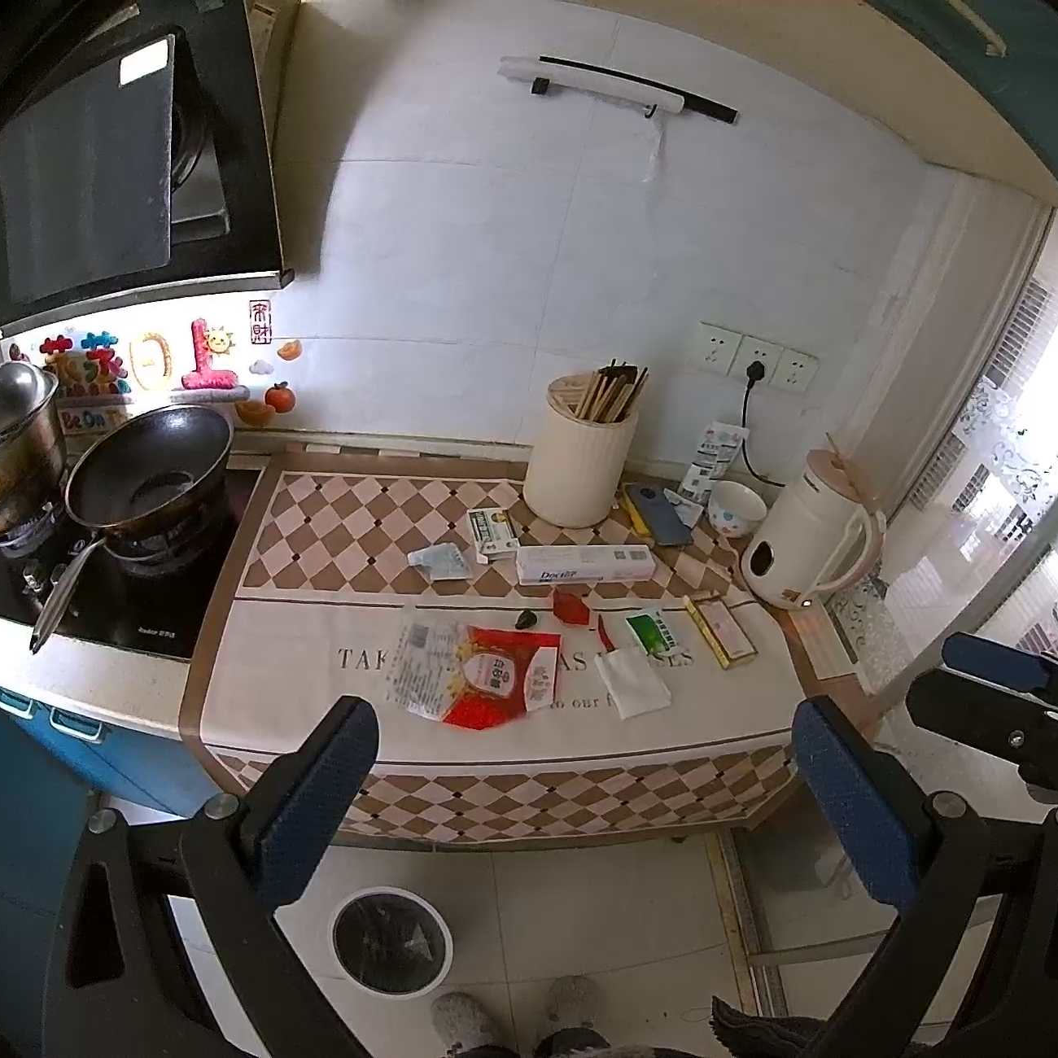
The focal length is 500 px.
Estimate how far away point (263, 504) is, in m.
0.693
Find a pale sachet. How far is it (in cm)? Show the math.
Position in the image: (440, 562)
Edge pixels: (409, 564), (468, 560)
Size in pixels = √((468 - 409)² + (564 - 560)²) = 59 px
True size ≈ 8.9 cm
Distance from the camera = focal length × true size / size in pixels = 500 × 8.9 / 59 = 75.4 cm
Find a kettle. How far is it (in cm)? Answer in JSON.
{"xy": [813, 538], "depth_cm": 70.1}
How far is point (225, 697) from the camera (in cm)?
47.1
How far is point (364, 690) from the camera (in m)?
0.539
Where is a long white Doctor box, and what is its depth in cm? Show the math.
Position in the image: (585, 564)
Edge pixels: (515, 566), (655, 562)
Size in pixels = √((655 - 515)² + (566 - 562)²) = 140 px
True size ≈ 21.9 cm
Distance from the camera = focal length × true size / size in pixels = 500 × 21.9 / 140 = 78.2 cm
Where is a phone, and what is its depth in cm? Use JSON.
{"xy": [658, 513], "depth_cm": 88.2}
